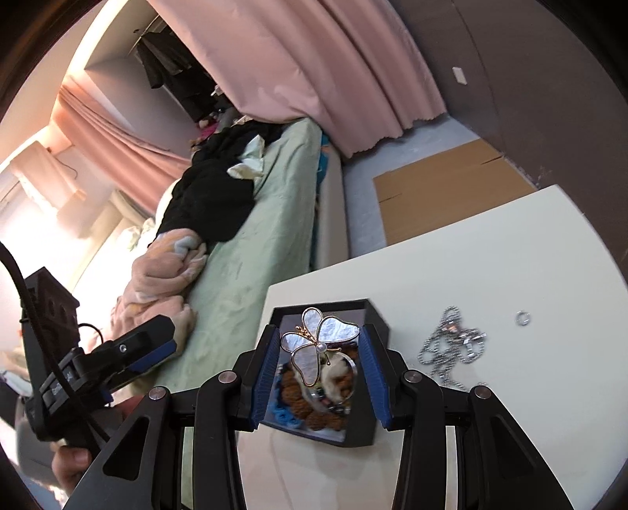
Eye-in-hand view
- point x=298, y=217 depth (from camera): 56.6 cm
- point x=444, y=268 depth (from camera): 21.9 cm
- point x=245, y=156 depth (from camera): 93.6 cm
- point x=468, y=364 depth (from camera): 15.5 cm
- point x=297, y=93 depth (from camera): 101.9 cm
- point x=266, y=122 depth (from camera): 109.8 cm
